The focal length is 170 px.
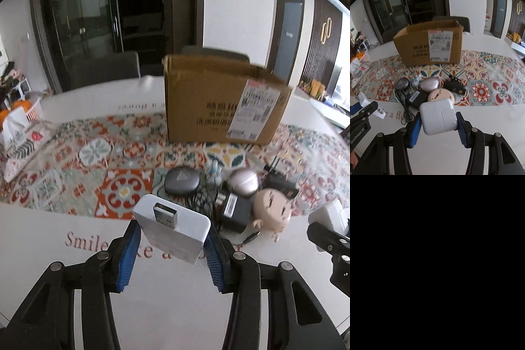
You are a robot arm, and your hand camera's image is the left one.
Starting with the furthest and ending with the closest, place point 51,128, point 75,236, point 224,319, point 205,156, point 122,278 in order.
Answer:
point 51,128 → point 205,156 → point 75,236 → point 224,319 → point 122,278

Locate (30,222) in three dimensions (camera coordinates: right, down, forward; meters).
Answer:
(-0.290, 0.092, 0.228)

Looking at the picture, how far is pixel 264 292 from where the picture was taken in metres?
0.169

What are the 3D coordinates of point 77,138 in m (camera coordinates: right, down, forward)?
(-0.251, -0.099, 0.371)

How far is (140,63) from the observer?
279.8cm

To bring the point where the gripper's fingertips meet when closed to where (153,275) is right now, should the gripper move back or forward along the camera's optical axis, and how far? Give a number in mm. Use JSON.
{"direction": "forward", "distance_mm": 65}

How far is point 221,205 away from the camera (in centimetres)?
23.3

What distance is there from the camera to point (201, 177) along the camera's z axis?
0.291 meters

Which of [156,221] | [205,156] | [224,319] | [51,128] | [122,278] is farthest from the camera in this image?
[51,128]

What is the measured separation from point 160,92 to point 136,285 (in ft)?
1.751

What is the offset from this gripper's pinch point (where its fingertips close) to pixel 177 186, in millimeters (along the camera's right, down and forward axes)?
(8, -23, 122)

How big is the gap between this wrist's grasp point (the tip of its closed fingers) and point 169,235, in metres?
0.027

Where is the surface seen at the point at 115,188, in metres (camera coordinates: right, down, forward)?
(-0.105, 0.023, 0.278)

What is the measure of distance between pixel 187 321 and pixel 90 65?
0.958m

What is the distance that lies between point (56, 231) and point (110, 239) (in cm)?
11.1

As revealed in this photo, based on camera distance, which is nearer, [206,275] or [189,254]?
[189,254]

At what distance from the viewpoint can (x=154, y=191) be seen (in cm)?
27.5

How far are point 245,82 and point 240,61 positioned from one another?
0.512ft

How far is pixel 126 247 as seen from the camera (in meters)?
0.080

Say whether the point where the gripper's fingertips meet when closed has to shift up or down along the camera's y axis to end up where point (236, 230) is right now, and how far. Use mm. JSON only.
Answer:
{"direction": "down", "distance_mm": 36}

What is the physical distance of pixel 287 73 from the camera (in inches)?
97.65

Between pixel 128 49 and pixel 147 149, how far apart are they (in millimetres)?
3399

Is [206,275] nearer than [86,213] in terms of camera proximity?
Yes

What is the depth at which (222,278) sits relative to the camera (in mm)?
62

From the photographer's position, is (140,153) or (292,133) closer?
(140,153)

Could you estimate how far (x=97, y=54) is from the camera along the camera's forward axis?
1.203 metres
